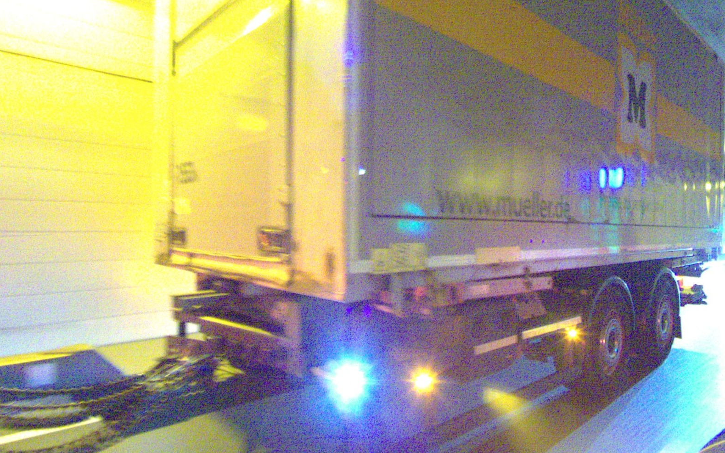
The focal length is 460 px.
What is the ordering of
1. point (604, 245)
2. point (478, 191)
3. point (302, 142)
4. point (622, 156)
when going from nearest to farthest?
point (302, 142)
point (478, 191)
point (604, 245)
point (622, 156)

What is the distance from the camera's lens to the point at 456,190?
2410 millimetres

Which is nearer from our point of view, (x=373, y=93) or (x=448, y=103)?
(x=373, y=93)

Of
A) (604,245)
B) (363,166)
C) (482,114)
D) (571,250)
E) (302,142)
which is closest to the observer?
(363,166)

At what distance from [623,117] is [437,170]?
2.76 meters

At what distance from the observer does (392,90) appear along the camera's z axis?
196cm

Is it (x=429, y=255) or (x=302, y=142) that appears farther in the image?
(x=429, y=255)

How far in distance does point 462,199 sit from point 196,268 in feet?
6.01

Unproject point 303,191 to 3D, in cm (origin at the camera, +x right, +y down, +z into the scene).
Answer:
(-28, -16, 215)

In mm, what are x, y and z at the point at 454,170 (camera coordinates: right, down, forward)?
(500, -292, 2517)

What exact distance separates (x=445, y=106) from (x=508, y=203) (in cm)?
69

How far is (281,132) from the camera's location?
2304mm

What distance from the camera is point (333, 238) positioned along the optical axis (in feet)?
6.40

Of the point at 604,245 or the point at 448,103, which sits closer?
the point at 448,103

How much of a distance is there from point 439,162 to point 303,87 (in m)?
0.81

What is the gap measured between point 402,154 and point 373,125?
292mm

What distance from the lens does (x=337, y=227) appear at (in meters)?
2.01

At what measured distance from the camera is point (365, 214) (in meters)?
2.03

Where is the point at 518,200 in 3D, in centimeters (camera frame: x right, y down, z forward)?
(98, -16, 291)

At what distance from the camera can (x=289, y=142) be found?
2.28m

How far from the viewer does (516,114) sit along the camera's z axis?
297 centimetres

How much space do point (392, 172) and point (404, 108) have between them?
282 mm

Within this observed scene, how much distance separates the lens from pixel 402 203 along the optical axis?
2073 millimetres
